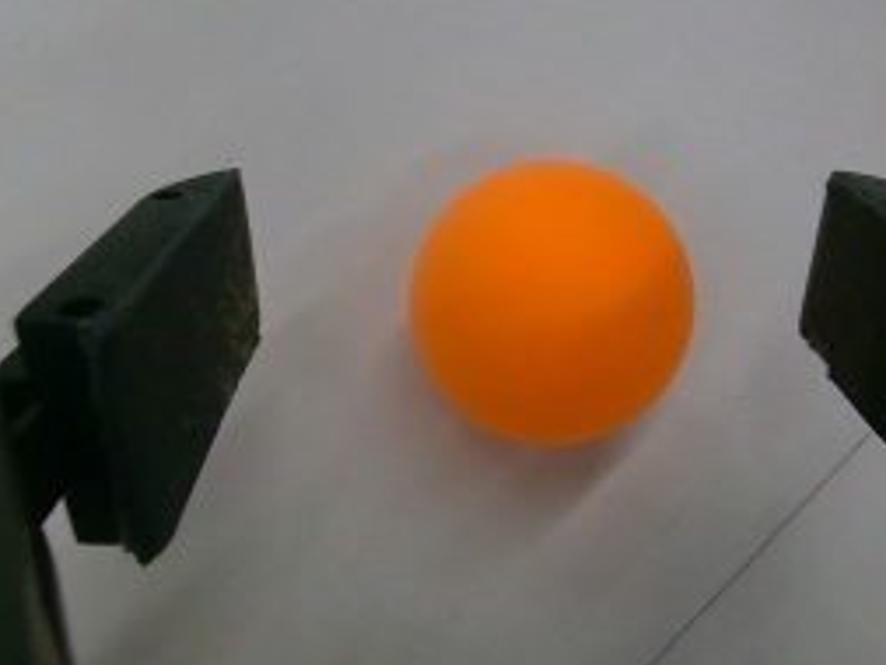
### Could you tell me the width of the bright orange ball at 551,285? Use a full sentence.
To fit around the bright orange ball at 551,285, the fingers should spread 3.7 centimeters.

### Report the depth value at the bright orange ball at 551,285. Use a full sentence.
The bright orange ball at 551,285 is at a depth of 9.3 centimeters.

